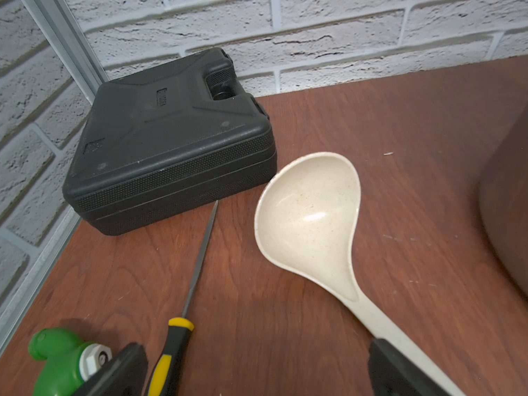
The distance separating the green tap fitting seen at [74, 357] from the fingertips is 0.137 m.
Along the camera's viewing axis, the yellow-and-black handle seen at [163, 383] is 0.142 m out.
Measured against the claw, the black case seen at [177, 145] lies left.
The gripper's vertical error to the black case seen at [177, 145], expressed in its own frame, is 0.046 m up.
Measured left/right from the fingertips, the yellow-and-black handle seen at [163, 383] sits 0.058 m to the left.
